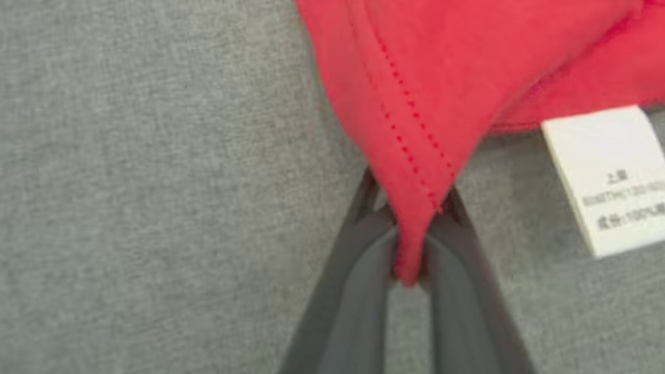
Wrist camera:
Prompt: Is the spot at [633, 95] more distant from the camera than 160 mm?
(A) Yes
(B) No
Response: (B) No

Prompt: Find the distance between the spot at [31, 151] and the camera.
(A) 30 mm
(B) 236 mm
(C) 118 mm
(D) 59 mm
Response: (C) 118 mm

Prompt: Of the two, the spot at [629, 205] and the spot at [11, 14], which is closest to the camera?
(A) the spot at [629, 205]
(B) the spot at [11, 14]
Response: (A) the spot at [629, 205]

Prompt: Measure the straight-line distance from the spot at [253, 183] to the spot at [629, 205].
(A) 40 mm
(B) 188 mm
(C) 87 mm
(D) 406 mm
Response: (C) 87 mm

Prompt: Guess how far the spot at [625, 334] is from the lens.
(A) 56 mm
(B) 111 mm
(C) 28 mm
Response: (B) 111 mm

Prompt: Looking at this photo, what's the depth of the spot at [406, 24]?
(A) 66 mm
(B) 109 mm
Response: (B) 109 mm

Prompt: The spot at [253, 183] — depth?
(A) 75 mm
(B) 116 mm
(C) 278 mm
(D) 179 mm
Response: (B) 116 mm

